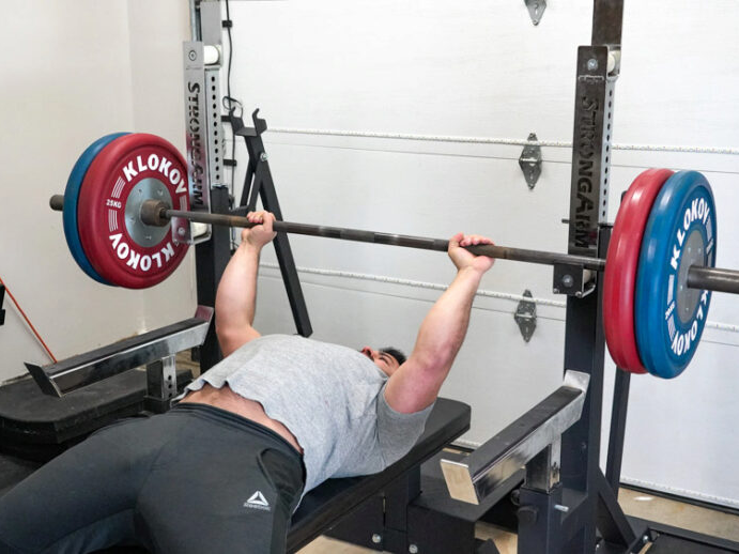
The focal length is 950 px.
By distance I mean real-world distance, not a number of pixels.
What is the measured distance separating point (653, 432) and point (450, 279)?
84 centimetres

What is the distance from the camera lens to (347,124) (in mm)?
3412

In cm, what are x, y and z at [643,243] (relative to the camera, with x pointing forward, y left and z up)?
(181, -52, 6)

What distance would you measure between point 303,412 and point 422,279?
4.50ft

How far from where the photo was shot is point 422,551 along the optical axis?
258 cm

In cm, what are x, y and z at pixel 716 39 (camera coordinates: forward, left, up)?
(270, -99, 68)

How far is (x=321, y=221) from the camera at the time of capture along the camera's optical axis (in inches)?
139

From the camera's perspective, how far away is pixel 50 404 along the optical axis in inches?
126

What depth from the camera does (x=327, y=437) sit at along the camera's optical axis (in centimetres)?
208

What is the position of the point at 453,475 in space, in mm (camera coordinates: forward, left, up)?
(1786, -159, -374)

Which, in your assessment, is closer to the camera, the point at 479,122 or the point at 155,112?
the point at 479,122

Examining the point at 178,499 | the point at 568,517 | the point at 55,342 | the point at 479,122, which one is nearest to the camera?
the point at 178,499

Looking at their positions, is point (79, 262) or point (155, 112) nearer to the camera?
point (79, 262)

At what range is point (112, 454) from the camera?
1.87 metres

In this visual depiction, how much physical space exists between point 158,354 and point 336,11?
1.45 meters

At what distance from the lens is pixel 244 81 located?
3641 millimetres

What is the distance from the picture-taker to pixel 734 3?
266 centimetres

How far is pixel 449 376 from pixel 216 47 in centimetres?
144

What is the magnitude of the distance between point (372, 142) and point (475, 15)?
59cm

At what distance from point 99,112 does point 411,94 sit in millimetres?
1412

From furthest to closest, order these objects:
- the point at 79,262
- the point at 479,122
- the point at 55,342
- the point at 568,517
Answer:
the point at 55,342, the point at 479,122, the point at 79,262, the point at 568,517

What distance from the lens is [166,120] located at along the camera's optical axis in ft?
12.9
